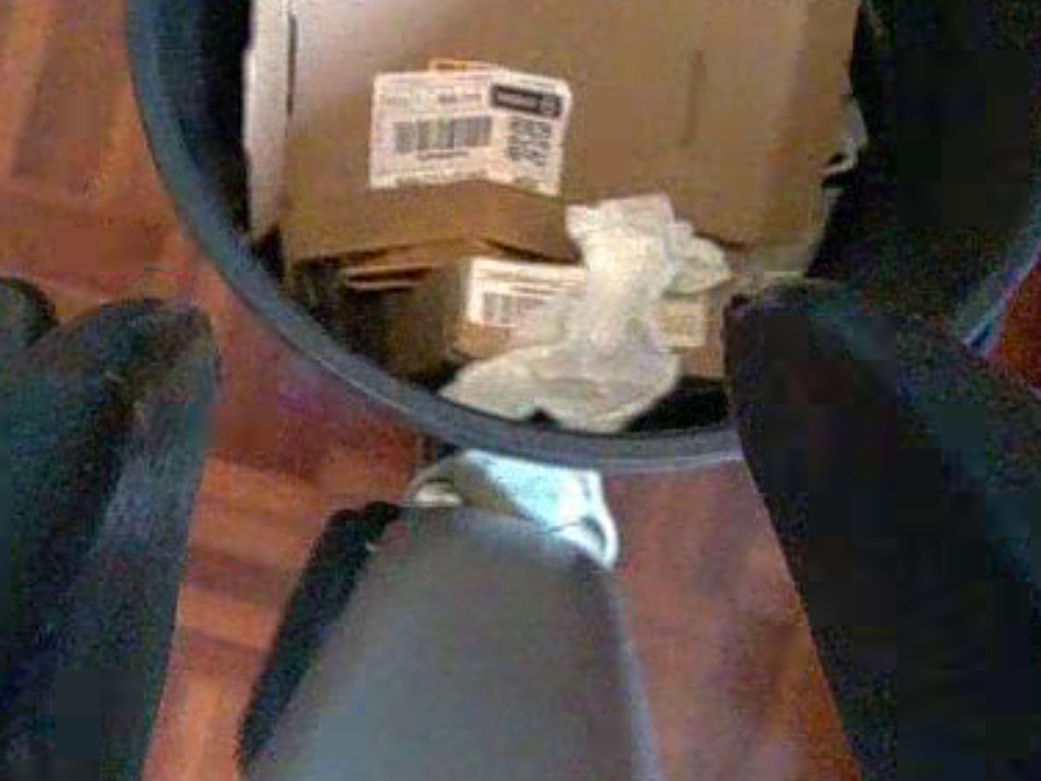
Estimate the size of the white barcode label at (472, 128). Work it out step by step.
Actual size ~ 7.4 cm
Opposite edges: (371, 124), (562, 133)
Apparent size = sqrt((562 - 371)**2 + (133 - 124)**2) = 191 px
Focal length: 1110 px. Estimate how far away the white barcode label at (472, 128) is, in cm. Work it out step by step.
Distance = focal length * actual size / apparent size = 1110 * 7.4 / 191 = 43.0 cm
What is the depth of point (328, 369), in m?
0.32
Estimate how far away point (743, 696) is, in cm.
63.3
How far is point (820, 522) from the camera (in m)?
0.09
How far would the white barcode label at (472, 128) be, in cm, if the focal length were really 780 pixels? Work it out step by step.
Distance = focal length * actual size / apparent size = 780 * 7.4 / 191 = 30.2 cm
